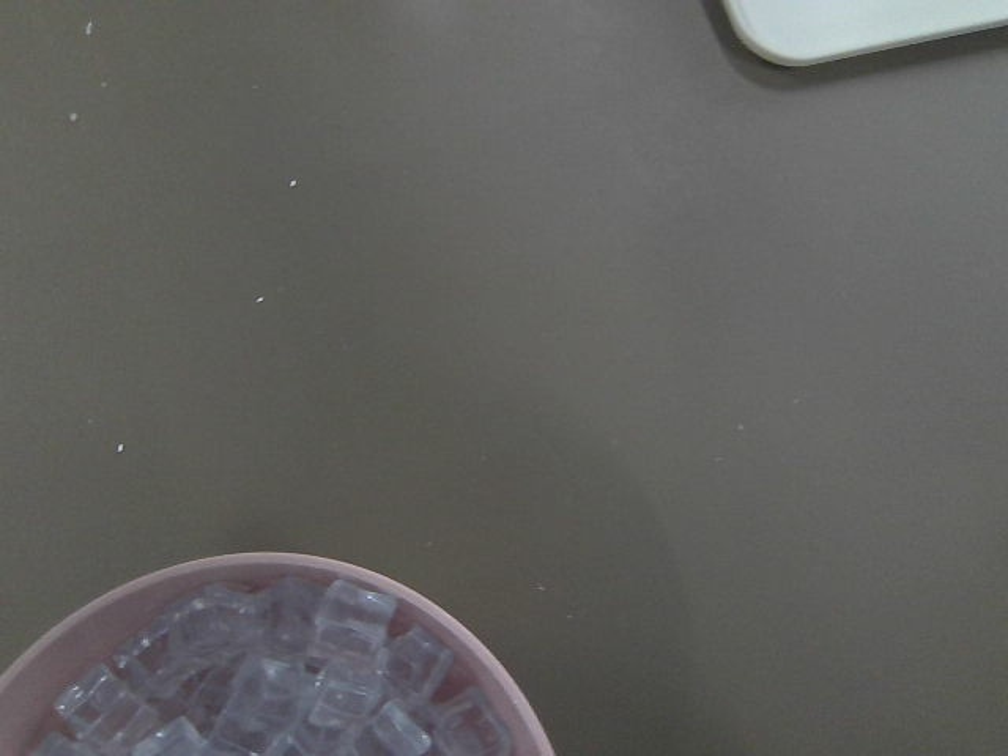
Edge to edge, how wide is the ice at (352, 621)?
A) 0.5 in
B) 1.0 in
B
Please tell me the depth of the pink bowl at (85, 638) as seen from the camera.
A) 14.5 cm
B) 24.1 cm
B
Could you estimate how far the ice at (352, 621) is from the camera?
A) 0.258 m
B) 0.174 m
A
